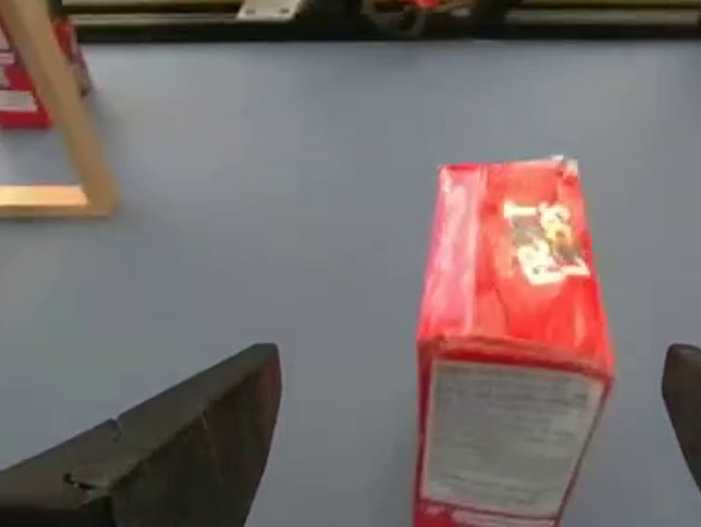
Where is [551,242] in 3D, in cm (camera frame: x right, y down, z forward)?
(4.9, -0.5, 14.1)

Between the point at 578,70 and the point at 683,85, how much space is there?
0.09 m

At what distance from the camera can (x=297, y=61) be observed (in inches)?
20.75

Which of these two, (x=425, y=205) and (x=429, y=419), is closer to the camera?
(x=429, y=419)

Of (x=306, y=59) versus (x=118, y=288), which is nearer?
(x=118, y=288)

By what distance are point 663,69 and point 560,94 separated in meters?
0.11

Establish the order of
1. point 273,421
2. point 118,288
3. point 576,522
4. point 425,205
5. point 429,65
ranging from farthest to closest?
point 429,65, point 425,205, point 118,288, point 576,522, point 273,421

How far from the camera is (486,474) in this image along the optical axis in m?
0.14

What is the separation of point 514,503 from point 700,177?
0.31 m

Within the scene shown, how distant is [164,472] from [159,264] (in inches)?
11.15

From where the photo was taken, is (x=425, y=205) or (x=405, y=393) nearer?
(x=405, y=393)

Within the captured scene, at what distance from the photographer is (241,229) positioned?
1.174 ft

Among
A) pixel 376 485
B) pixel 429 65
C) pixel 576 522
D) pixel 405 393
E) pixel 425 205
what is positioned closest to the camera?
pixel 576 522

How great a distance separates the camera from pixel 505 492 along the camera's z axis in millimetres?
149

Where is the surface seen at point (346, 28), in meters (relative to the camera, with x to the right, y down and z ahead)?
(-0.002, -0.213, 0.545)

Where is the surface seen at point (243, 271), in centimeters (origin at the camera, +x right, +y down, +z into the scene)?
(-5.7, 0.4, 33.2)

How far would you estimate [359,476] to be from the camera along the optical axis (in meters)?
0.24

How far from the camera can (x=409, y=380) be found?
0.27 metres

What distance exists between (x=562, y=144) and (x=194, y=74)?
0.31 metres

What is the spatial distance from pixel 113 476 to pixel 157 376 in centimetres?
23.2

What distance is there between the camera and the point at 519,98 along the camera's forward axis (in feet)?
1.51

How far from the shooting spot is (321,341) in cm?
29.2

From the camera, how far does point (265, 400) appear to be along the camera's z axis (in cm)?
10.0
